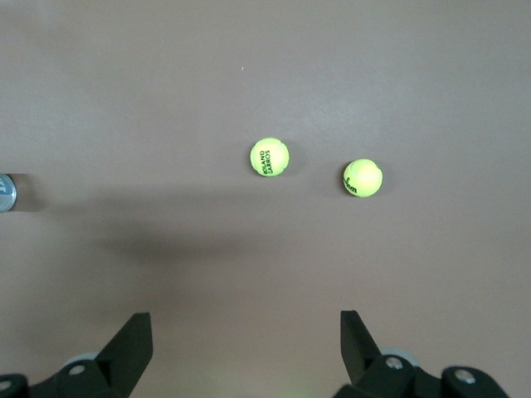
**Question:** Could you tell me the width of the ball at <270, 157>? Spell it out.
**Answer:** Seven centimetres.

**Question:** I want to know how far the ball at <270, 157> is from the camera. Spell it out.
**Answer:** Fifty-five centimetres.

